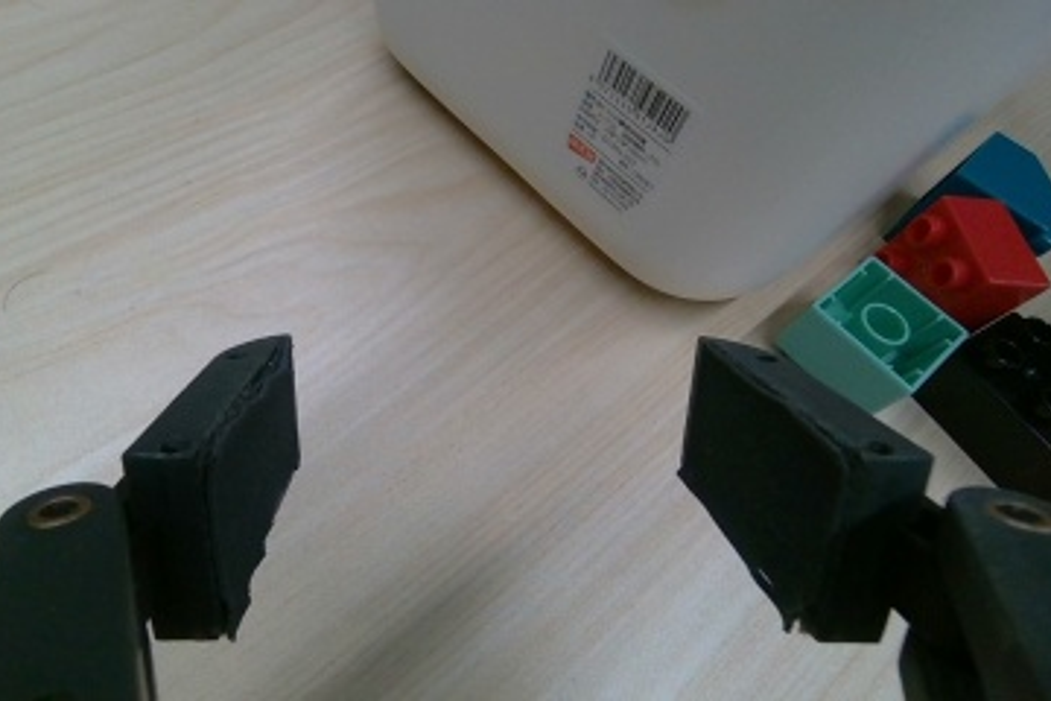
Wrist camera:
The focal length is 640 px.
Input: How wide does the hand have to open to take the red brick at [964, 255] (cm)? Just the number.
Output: 3.3
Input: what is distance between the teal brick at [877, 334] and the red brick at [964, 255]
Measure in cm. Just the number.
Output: 3.8
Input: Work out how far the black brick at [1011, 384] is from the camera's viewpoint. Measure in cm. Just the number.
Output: 16.5
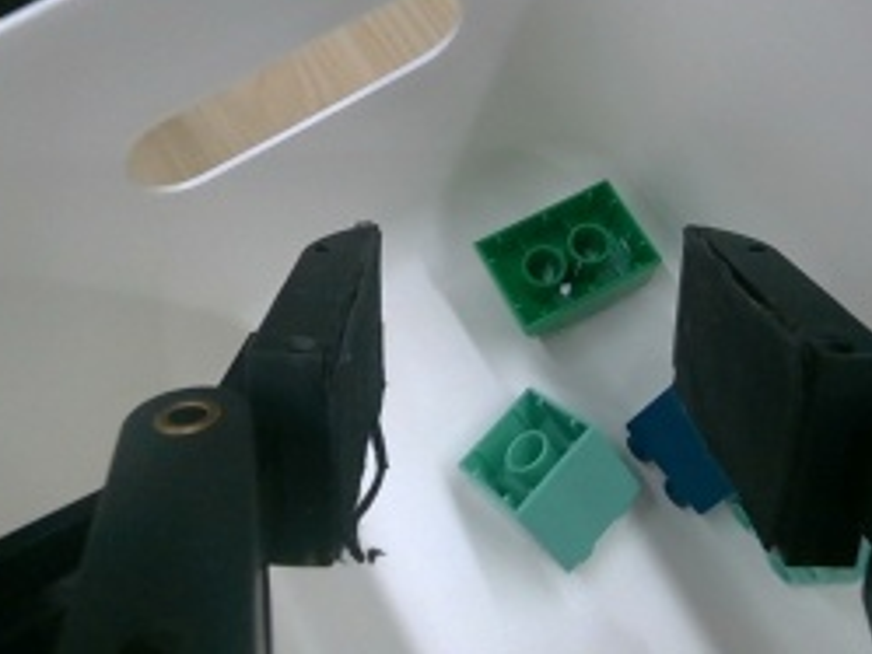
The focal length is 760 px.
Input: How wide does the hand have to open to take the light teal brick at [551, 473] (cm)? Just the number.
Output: 4.0
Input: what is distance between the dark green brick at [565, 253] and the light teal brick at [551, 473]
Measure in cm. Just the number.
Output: 6.6
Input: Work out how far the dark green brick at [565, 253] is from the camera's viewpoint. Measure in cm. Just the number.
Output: 23.1
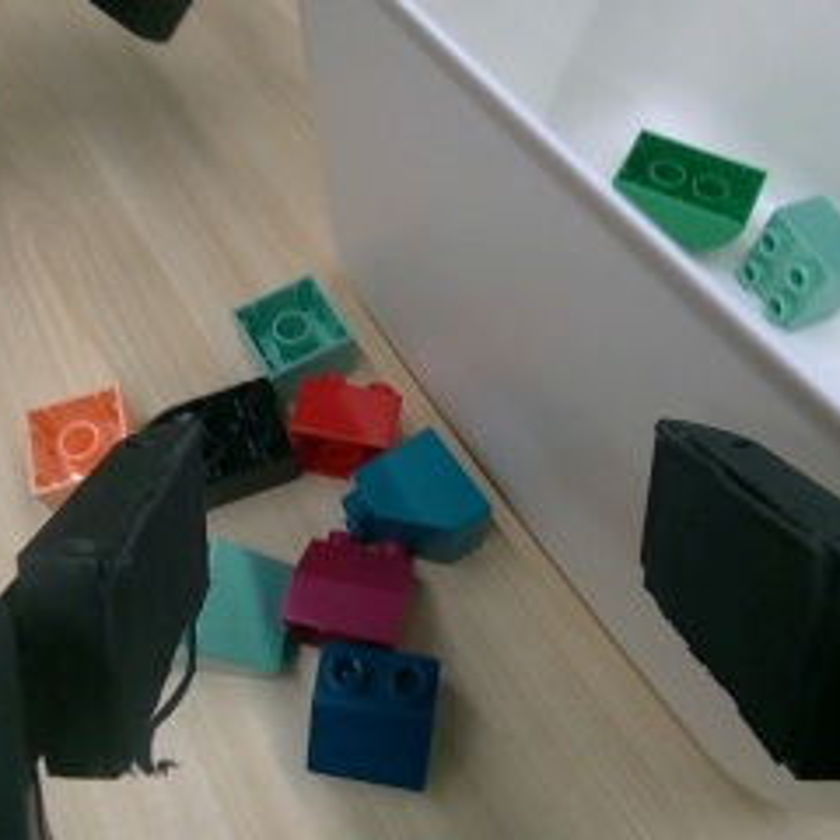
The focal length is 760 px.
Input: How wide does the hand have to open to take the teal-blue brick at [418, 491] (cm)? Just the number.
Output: 3.4
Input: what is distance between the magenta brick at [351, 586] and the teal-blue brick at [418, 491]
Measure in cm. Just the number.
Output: 3.3
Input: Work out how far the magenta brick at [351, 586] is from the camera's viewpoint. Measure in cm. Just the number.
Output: 20.6
